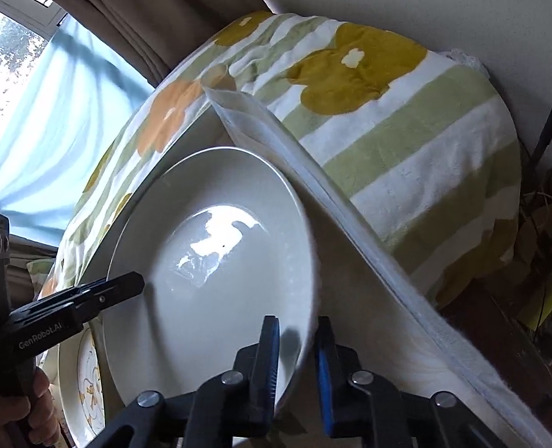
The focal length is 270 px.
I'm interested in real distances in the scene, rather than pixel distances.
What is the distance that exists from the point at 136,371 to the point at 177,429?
132 millimetres

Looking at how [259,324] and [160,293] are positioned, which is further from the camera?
[160,293]

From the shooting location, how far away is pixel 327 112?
1.361 ft

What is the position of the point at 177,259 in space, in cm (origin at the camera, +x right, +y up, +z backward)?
(-7.4, -2.5, -19.4)

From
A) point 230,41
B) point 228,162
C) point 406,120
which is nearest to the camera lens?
point 228,162

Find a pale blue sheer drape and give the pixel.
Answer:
(58, 132)

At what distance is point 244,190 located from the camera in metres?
0.167

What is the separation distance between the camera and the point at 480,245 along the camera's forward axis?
36.7 cm

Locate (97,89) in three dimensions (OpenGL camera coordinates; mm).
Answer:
(-849, 662, -974)

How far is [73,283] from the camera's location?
0.780 metres

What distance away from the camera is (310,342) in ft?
0.333

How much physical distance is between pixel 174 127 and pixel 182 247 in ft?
1.985

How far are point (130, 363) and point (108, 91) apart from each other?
1.332 m

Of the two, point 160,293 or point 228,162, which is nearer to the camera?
point 228,162

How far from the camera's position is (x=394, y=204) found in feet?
1.050

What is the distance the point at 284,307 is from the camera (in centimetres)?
13.4

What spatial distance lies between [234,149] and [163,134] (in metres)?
0.658

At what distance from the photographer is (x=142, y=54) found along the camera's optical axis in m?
0.862
